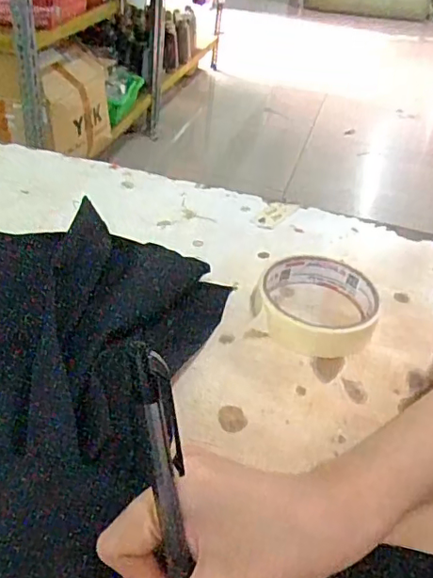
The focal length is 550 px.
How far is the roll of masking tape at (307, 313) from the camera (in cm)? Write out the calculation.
Endpoints: (251, 307), (380, 307)
True size: about 9.4 cm
Size in the image = 380 - 251 = 129 px
Distance from the camera = focal length * true size / size in the image = 550 * 9.4 / 129 = 40.1 cm
